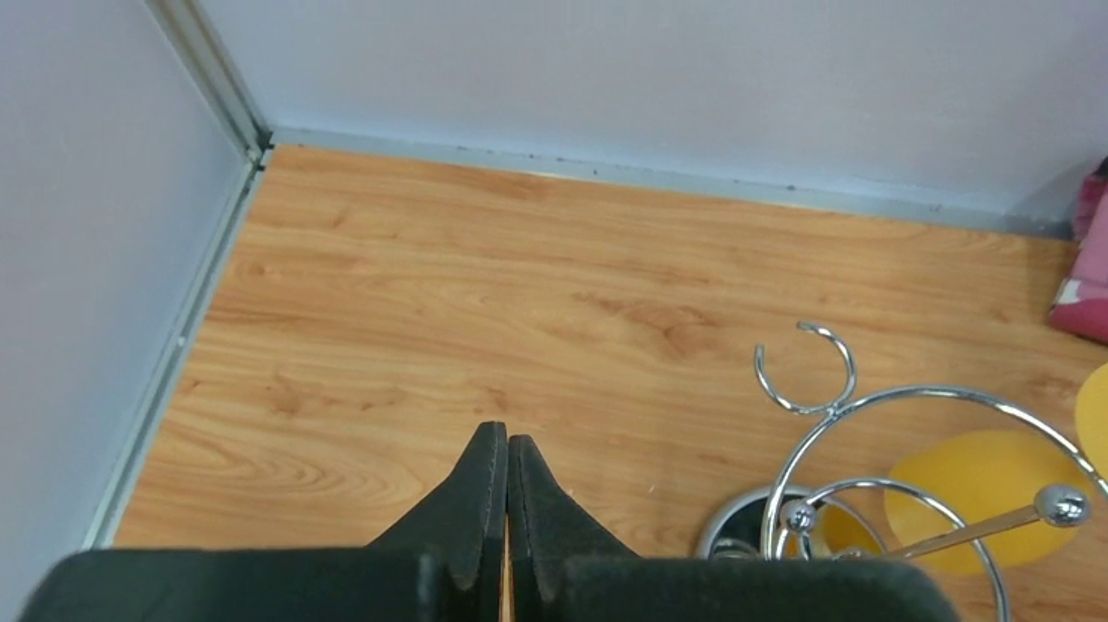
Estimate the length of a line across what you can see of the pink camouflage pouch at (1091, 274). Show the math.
Physical span ≈ 14.0 cm
Endpoints: (1091, 175), (1091, 337)
Span in the image = 337 - 175 = 162 px
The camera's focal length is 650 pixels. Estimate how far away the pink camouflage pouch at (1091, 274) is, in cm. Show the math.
Distance = focal length × physical span / span in the image = 650 × 14.0 / 162 = 56.2 cm
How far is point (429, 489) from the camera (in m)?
0.527
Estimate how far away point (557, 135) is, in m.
0.643
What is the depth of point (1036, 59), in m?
0.473
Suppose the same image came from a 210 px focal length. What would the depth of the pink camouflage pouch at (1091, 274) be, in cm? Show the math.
Distance = focal length × physical span / span in the image = 210 × 14.0 / 162 = 18.1 cm
